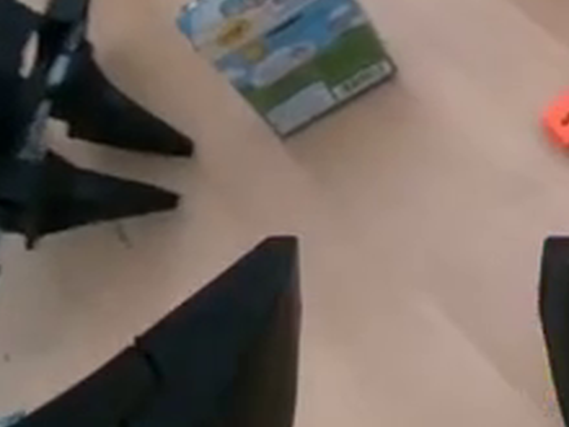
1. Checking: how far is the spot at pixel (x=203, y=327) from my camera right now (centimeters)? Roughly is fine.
8 centimeters.
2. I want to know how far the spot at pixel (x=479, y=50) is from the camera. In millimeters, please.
433 millimeters.
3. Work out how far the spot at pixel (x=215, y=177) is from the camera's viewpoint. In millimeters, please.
465 millimeters.
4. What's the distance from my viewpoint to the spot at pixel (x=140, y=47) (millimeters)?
514 millimeters.
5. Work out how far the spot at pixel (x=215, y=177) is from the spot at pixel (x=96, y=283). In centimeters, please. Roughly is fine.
9 centimeters.
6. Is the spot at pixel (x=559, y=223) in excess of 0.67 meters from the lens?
No.
